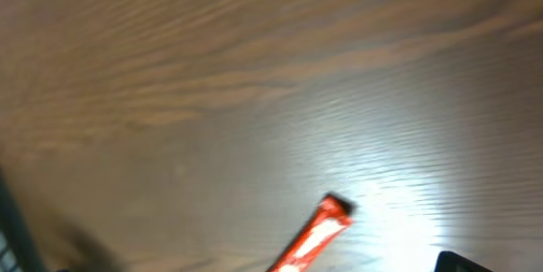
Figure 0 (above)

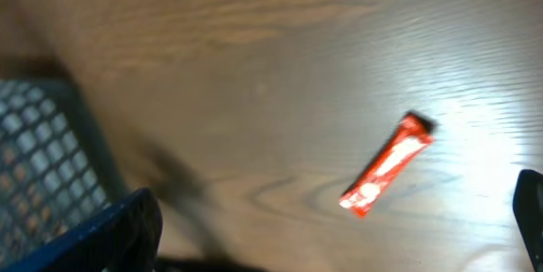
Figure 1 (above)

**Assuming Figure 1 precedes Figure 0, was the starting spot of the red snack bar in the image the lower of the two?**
no

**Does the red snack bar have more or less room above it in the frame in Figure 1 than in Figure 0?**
less

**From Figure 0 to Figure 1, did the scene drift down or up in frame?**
up

